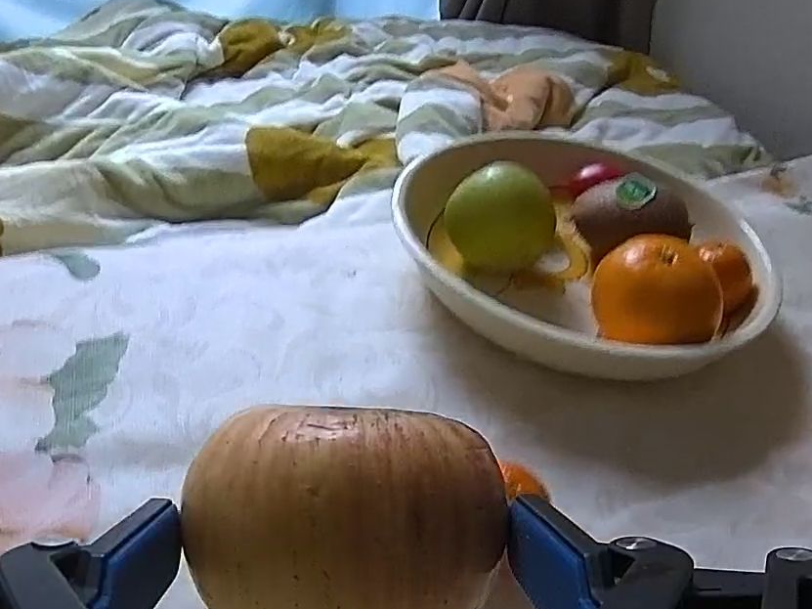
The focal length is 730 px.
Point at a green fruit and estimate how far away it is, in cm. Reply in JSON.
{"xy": [498, 210], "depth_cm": 32.1}
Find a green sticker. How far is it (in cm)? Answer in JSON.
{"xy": [634, 189], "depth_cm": 33.4}
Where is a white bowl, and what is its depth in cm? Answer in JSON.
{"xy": [552, 157], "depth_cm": 40.9}
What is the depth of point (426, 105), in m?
0.825
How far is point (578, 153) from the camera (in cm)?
40.7
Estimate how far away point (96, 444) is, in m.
0.263
